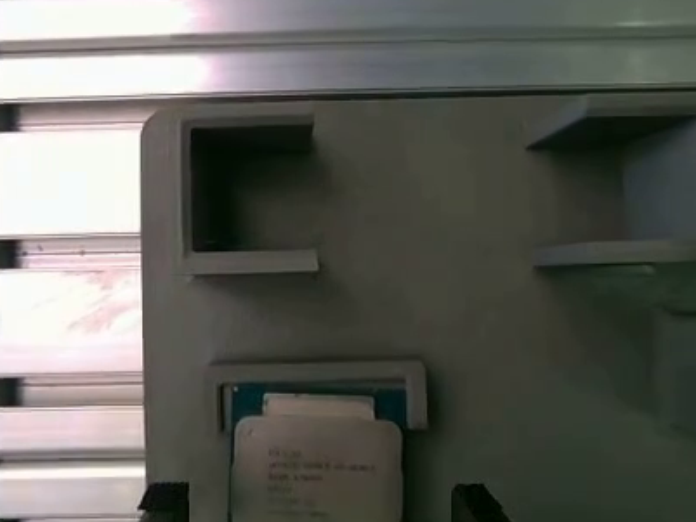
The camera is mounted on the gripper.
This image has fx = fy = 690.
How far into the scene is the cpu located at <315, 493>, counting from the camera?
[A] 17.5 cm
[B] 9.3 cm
A
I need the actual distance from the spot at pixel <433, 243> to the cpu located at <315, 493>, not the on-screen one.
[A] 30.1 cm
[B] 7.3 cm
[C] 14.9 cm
B
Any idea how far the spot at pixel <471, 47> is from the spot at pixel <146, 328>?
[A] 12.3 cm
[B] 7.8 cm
A
